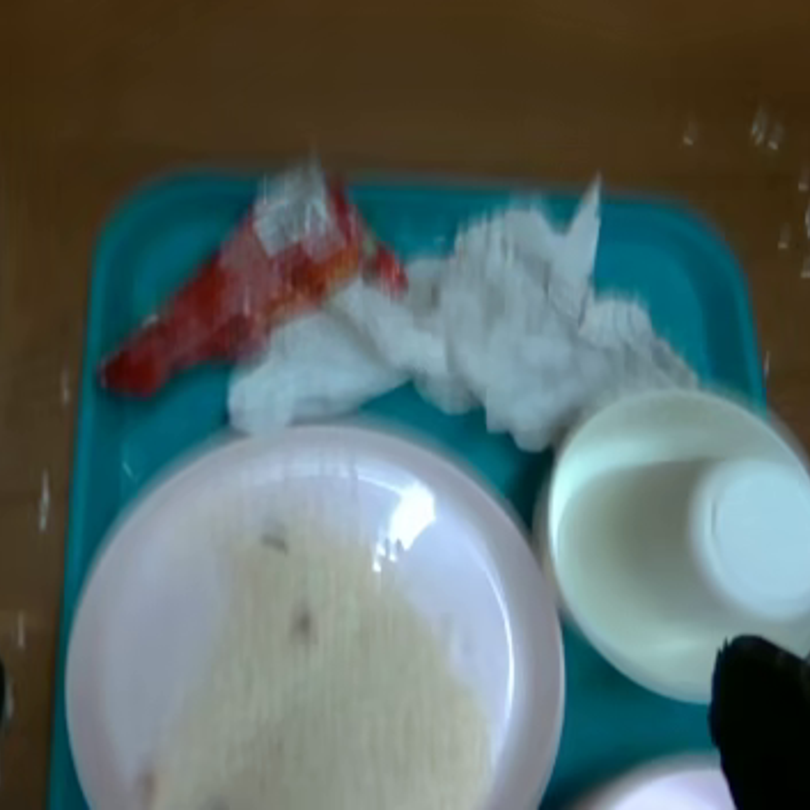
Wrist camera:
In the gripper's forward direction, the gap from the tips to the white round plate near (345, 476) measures 7.6 inches.
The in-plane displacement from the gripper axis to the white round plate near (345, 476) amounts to 0.2 inches to the left and 3.6 inches down.
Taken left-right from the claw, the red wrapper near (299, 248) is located 1.0 inches to the left.
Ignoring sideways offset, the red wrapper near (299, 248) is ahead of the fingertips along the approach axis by 9.5 inches.
